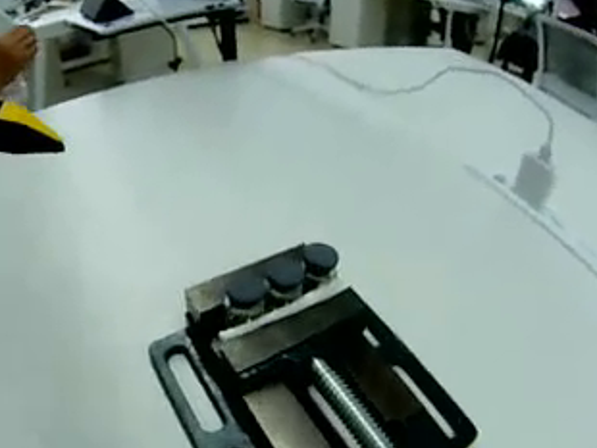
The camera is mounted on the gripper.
Tell me how far into the scene the spot at (47, 318) sits, measured from the camera. Give it in mm.

About 234 mm.

How far does the spot at (47, 318) sit from the spot at (168, 239)? Give it in mm.

About 113 mm.

please estimate depth for the spot at (214, 362)
Give it in mm.

About 202 mm.

What's the distance to the spot at (295, 174) from the camera position? Give it in mm.

About 399 mm.

